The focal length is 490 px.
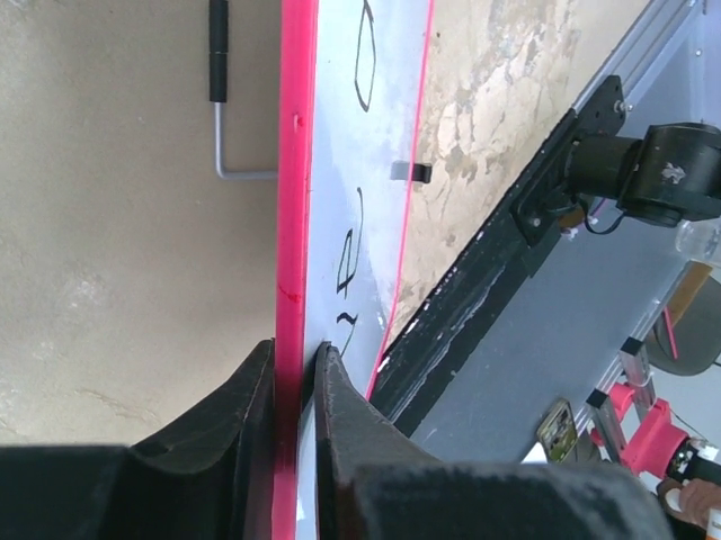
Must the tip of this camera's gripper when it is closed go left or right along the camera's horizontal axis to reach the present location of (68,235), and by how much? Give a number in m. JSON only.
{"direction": "left", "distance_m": 0.136}

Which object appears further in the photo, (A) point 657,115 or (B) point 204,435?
(A) point 657,115

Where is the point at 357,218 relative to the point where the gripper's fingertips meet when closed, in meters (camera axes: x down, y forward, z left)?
(-0.044, 0.026, -0.018)

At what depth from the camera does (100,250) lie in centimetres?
25.9

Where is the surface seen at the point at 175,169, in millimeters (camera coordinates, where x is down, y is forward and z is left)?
(-58, 272, 107)

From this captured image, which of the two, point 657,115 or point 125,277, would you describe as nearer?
point 125,277

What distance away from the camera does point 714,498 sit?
0.889 meters

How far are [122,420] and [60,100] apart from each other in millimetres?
196

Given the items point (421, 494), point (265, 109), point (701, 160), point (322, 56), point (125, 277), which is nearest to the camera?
point (421, 494)

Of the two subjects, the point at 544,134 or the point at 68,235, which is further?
the point at 544,134

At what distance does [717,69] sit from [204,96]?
2.407 feet

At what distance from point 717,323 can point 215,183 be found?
1.561 metres

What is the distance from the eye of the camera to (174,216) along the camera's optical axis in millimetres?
281

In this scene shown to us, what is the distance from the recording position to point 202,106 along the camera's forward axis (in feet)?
0.889

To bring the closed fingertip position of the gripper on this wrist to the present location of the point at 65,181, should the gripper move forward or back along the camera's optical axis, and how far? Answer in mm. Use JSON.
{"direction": "forward", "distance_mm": 90}

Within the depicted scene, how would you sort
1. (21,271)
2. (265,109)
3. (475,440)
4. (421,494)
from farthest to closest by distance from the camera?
(475,440), (265,109), (21,271), (421,494)

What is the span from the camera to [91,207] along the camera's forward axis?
24.9 centimetres

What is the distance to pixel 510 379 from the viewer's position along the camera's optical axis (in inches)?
24.94

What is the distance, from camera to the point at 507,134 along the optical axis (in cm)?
47.0

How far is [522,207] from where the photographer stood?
0.512 m

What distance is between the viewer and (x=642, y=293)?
33.24 inches

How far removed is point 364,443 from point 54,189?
233mm

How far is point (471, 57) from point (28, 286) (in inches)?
14.20

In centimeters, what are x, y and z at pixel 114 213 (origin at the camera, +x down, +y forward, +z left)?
(-3.2, 25.8, 13.6)

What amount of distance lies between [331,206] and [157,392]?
0.243 m

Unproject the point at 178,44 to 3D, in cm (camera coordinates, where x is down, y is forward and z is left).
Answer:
(-12.1, 25.2, 9.8)

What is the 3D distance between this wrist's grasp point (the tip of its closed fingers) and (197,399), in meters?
0.222
